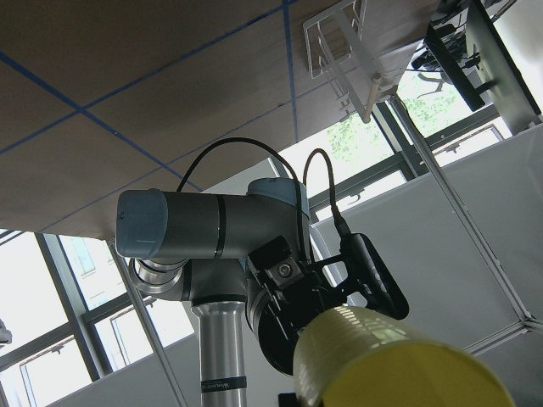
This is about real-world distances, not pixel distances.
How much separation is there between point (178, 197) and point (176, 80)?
1.175ft

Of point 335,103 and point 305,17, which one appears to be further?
point 335,103

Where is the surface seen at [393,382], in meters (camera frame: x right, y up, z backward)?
(0.057, -0.084, -0.186)

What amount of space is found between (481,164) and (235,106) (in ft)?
7.811

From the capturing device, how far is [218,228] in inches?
18.24

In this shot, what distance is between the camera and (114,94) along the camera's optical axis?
68.3 centimetres

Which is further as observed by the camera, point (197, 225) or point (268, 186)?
point (268, 186)

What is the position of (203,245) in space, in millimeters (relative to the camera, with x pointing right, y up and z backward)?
(-81, -47, -463)

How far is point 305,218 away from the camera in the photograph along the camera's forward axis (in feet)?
1.670

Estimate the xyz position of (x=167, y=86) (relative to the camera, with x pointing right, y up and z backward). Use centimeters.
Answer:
(-19.5, 22.2, -73.7)

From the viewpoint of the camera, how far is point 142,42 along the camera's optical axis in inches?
23.57

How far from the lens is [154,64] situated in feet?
2.171

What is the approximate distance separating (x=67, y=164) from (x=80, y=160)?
2.5cm

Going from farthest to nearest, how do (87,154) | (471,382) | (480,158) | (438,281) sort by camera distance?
(480,158), (438,281), (87,154), (471,382)

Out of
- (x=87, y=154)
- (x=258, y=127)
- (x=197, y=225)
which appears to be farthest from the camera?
(x=258, y=127)

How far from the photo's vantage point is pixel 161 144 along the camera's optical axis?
3.118ft

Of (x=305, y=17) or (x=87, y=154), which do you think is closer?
(x=305, y=17)

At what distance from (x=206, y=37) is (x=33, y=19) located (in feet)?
0.868

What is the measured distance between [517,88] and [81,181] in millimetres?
1051

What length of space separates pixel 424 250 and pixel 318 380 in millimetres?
2630

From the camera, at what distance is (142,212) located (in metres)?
0.434

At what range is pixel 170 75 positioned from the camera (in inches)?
27.96

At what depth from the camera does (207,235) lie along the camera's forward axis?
0.460 m
